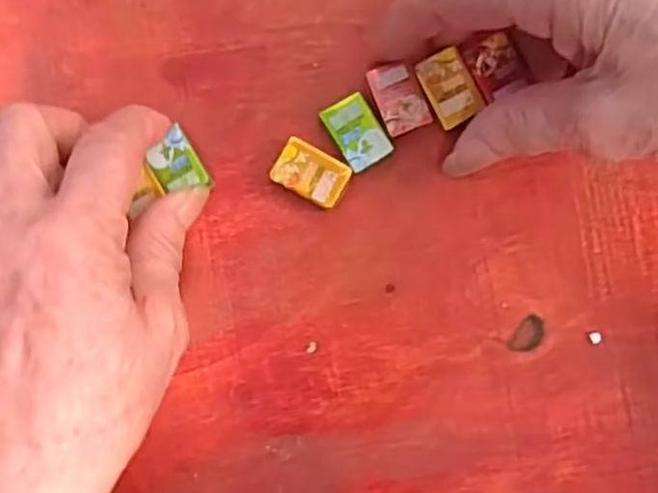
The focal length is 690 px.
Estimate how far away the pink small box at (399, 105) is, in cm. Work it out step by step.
Opposite edges: (381, 65), (412, 132)
Real span ~ 2.6 cm
Span in the image = sqrt((412 - 381)**2 + (132 - 65)**2) = 74 px
Depth = focal length * real span / span in the image = 690 * 2.6 / 74 = 24.2 cm
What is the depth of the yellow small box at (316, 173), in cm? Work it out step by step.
Opposite edges: (278, 155), (344, 192)
Real span ~ 2.7 cm
Span in the image = sqrt((344 - 278)**2 + (192 - 155)**2) = 76 px
Depth = focal length * real span / span in the image = 690 * 2.7 / 76 = 24.5 cm
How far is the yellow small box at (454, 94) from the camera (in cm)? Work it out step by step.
Opposite edges: (431, 55), (467, 121)
Real span ~ 2.6 cm
Span in the image = sqrt((467 - 431)**2 + (121 - 55)**2) = 75 px
Depth = focal length * real span / span in the image = 690 * 2.6 / 75 = 23.9 cm
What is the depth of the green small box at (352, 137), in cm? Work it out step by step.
Opposite edges: (338, 101), (376, 164)
Real span ~ 2.6 cm
Span in the image = sqrt((376 - 338)**2 + (164 - 101)**2) = 74 px
Depth = focal length * real span / span in the image = 690 * 2.6 / 74 = 24.2 cm
